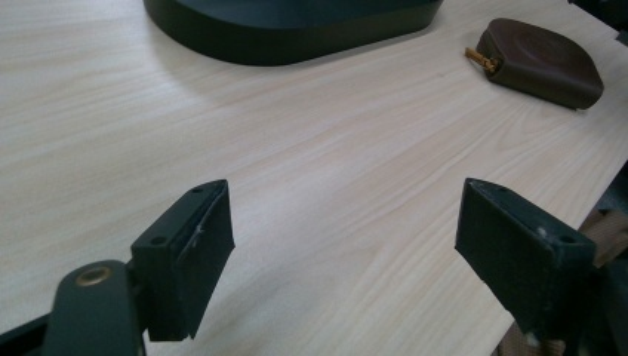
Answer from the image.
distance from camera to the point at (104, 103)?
approximately 6.9 in
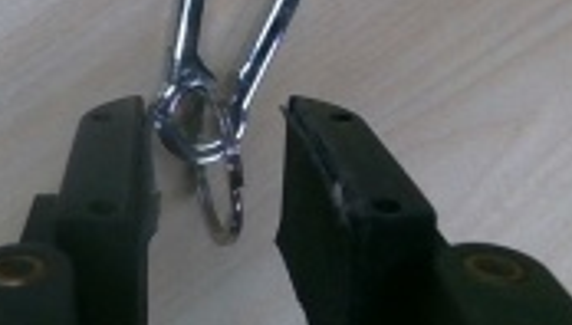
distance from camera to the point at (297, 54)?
approximately 5.8 in
